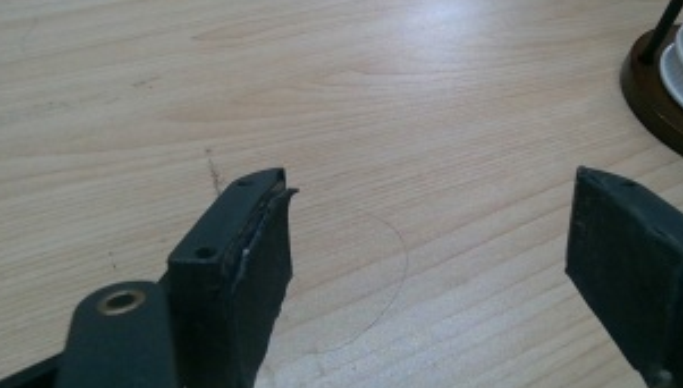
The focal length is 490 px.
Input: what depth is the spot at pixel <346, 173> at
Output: Approximately 215 mm.
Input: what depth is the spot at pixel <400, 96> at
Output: Approximately 243 mm.
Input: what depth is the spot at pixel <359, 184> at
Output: Approximately 212 mm.
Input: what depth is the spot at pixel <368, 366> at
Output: Approximately 168 mm.
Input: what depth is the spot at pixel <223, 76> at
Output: Approximately 251 mm.
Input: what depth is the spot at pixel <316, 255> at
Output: Approximately 193 mm.
